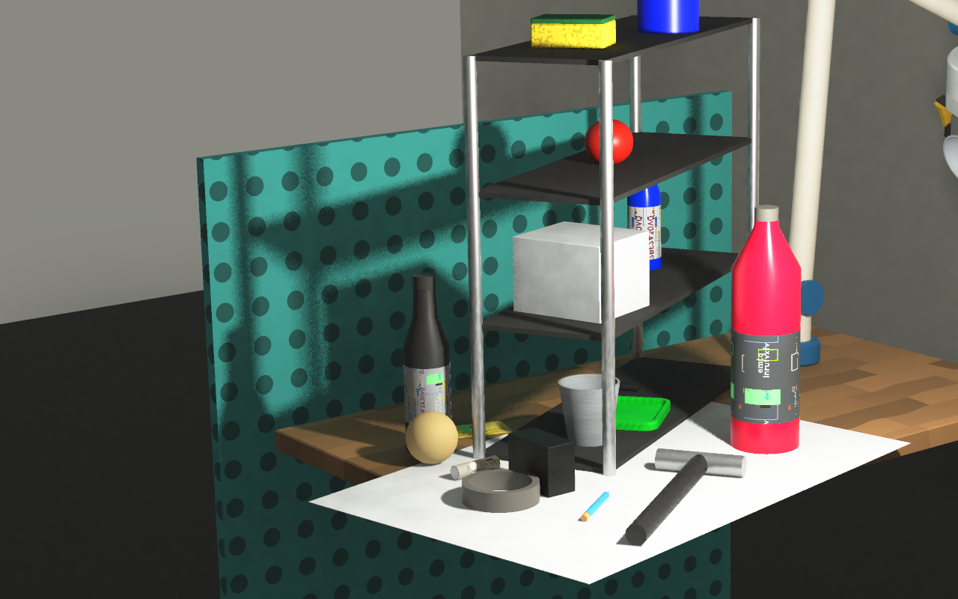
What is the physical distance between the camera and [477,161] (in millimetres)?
2599

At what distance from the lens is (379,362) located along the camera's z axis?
3.09 metres

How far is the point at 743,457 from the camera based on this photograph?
101.49 inches

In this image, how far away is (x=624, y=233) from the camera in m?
2.69

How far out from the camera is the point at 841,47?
5.85 m

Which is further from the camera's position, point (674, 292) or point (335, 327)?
point (335, 327)

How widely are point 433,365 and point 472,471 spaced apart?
15.8 cm

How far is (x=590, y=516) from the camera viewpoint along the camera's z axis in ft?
8.02

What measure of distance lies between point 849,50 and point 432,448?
3477 millimetres

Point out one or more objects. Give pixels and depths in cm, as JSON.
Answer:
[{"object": "sponge", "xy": [573, 31], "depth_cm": 260.5}, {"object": "ball", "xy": [431, 437], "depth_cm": 263.2}]

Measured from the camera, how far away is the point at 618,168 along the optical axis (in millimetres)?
2751

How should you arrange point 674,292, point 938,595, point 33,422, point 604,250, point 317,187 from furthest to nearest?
point 33,422 > point 938,595 > point 317,187 > point 674,292 > point 604,250

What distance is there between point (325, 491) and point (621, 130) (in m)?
0.72

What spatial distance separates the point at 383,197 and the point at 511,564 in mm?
651

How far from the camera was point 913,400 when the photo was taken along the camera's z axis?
2.90 metres

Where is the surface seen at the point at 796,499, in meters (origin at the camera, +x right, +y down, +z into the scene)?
(0.767, 0.483, 5.078)

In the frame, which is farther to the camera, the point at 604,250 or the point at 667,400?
the point at 667,400

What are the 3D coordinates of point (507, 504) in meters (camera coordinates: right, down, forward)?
(0.034, 0.241, 2.474)
